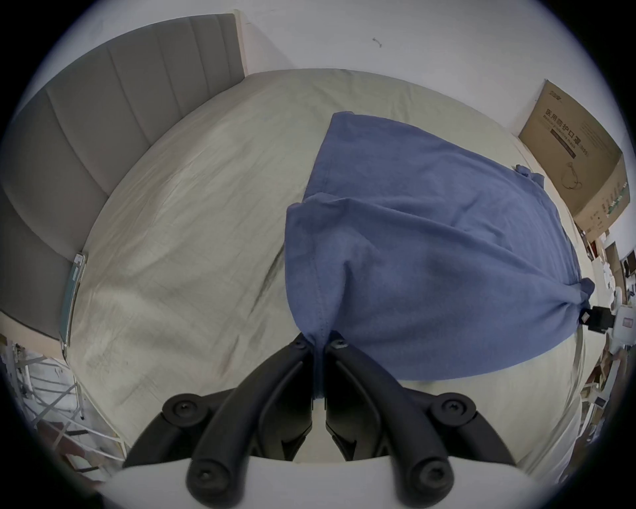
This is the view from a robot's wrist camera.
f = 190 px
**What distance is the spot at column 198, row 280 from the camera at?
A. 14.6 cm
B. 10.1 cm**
A. 14.6 cm

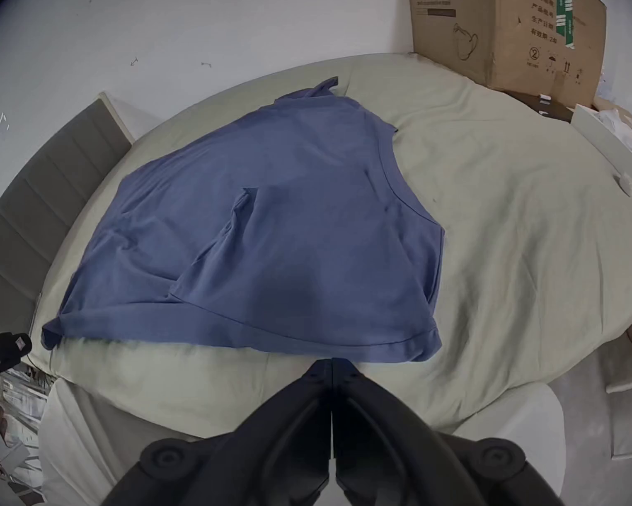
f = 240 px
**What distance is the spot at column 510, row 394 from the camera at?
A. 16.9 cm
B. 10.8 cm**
B. 10.8 cm

